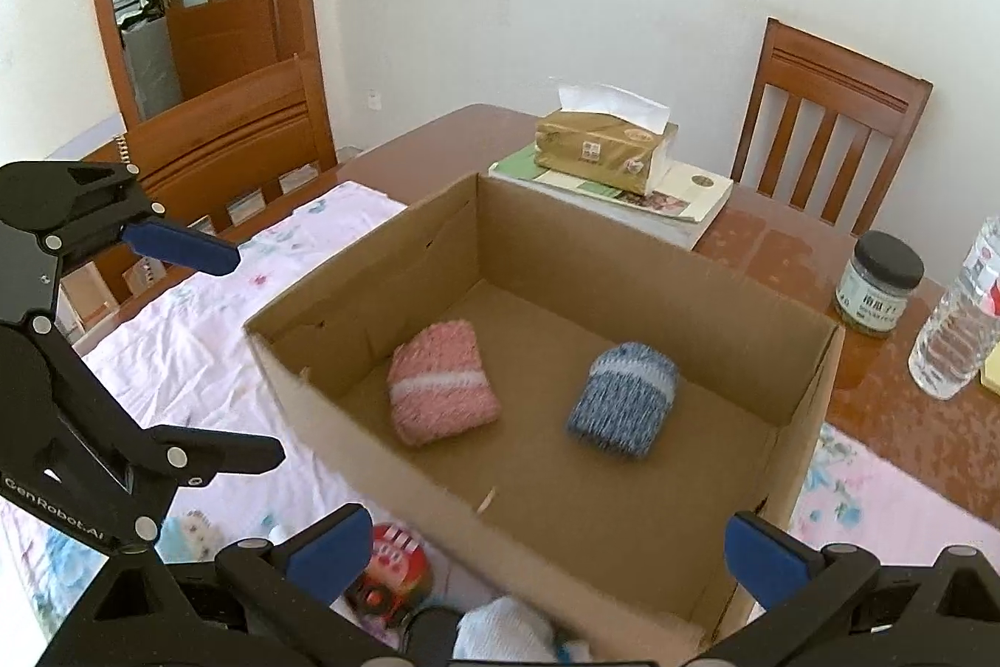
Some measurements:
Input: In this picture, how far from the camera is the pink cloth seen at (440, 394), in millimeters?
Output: 343 millimeters
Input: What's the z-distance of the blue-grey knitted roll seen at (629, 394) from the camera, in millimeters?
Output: 345 millimeters
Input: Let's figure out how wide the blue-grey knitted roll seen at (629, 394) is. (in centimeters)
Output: 5 centimeters
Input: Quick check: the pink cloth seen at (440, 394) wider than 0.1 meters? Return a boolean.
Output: False
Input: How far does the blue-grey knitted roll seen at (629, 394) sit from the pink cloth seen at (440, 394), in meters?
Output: 0.12 meters
